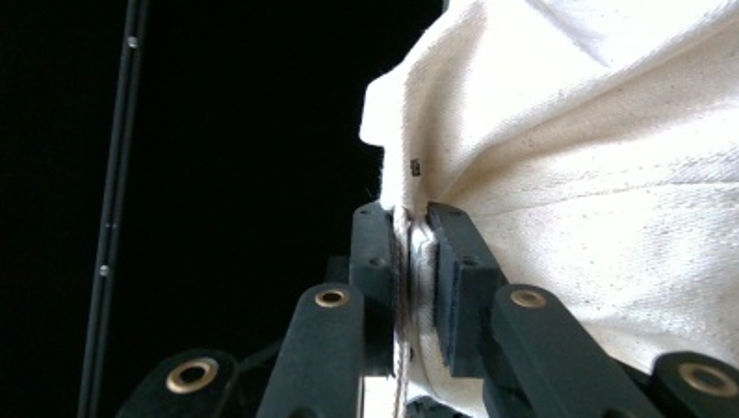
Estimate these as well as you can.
In the comparison between pixel (x=728, y=210) and pixel (x=171, y=316), the closer to the camera is pixel (x=728, y=210).
The actual distance between pixel (x=253, y=173) and pixel (x=728, y=210) is close to 1.122 m.
Along the camera's viewing axis, pixel (x=275, y=227) is 1.186 m out.
Between pixel (x=489, y=231) and pixel (x=728, y=227), the greater distance from the camera belongs to pixel (x=489, y=231).
